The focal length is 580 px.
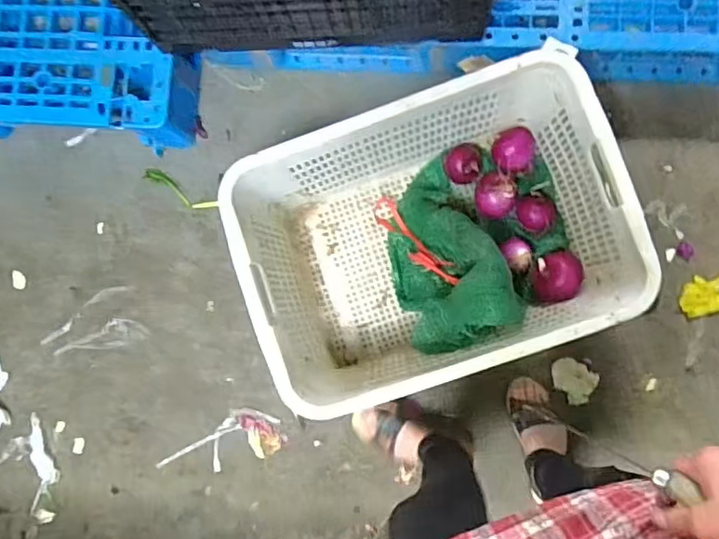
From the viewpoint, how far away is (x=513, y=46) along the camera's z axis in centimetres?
101.9

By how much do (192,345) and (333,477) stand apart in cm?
38.5

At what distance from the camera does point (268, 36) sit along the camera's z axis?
40.37 inches

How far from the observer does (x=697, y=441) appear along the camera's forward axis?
41.85 inches

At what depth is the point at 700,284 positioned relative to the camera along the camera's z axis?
42.71 inches

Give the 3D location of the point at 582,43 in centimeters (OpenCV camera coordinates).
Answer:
(38.6, -39.2, 101.1)

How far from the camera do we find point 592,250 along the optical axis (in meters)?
1.011

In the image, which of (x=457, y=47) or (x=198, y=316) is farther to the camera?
(x=198, y=316)

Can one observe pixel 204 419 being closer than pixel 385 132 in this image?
No

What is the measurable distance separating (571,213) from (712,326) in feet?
1.106

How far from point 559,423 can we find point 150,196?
922mm

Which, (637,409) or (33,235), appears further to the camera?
(33,235)

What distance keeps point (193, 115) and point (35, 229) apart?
40.9cm

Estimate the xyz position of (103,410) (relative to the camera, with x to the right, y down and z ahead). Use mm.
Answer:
(-518, 285, 1183)

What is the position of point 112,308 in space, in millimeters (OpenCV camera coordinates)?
(-507, 79, 1197)

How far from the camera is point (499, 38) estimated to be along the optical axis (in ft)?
3.341

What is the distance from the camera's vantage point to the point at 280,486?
1140 mm

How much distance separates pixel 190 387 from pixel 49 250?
0.415 metres

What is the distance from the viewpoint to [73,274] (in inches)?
48.23

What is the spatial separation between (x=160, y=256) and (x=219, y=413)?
0.341m

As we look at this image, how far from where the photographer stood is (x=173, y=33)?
1.010m
